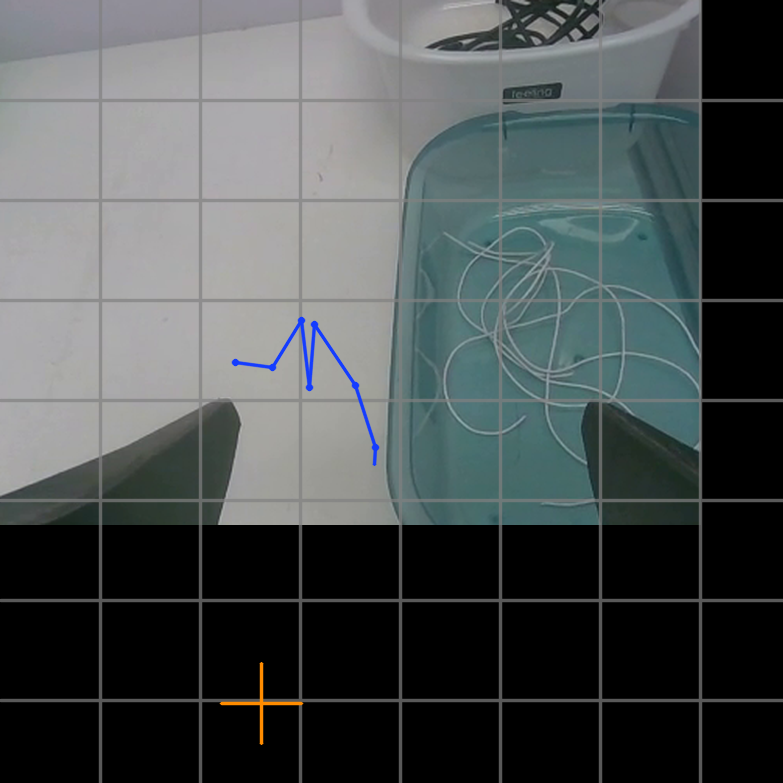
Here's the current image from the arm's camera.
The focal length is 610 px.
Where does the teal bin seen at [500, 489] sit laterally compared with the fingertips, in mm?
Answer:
right by 60
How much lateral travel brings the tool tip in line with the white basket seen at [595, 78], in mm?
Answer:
right by 139
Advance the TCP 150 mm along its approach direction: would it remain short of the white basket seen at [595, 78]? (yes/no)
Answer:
yes
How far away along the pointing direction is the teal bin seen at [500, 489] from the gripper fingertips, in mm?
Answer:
95
